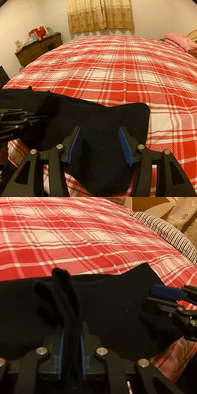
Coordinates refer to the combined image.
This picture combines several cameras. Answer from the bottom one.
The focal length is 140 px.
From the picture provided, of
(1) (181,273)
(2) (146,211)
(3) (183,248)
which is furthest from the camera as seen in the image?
(2) (146,211)

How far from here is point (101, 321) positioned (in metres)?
0.150

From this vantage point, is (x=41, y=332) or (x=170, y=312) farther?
(x=170, y=312)

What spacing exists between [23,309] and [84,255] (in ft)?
0.590

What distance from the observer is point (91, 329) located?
139 mm

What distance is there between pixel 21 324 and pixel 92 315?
75 millimetres

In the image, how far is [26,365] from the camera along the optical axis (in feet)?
0.186

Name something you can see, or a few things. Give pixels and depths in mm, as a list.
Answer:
- striped pillow (170,236): 803 mm

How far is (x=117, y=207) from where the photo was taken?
0.909 meters

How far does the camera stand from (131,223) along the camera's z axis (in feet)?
2.265

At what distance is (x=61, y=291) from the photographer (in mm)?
118

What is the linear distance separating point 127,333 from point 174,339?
0.095 meters

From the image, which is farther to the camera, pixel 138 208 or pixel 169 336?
pixel 138 208

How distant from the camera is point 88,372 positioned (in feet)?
0.217

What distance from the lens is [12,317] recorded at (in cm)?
10.3

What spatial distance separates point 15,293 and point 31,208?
38.1cm

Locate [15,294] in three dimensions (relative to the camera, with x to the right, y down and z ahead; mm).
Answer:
(-78, -1, 112)

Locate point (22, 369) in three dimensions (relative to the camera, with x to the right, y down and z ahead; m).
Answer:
(-0.036, 0.038, 0.053)
